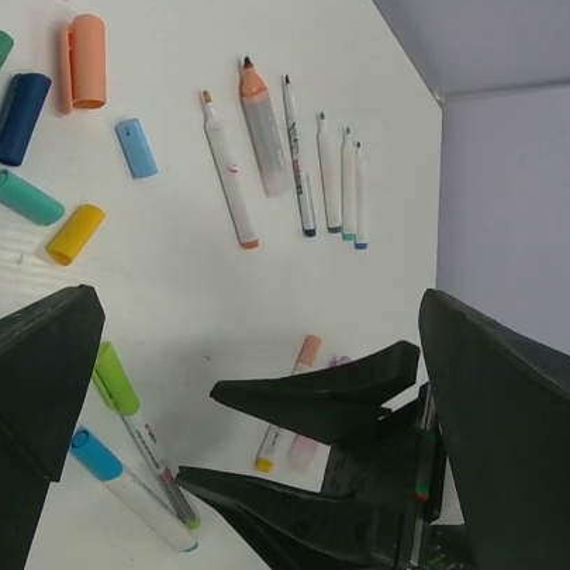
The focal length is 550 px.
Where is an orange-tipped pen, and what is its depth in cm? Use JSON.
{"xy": [230, 176], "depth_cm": 36.4}
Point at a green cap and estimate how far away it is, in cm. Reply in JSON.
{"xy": [116, 377], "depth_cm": 27.4}
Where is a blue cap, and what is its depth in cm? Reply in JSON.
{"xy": [96, 453], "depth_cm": 26.3}
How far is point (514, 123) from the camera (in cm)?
90.5
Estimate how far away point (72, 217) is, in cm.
25.9
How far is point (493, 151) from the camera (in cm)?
91.5
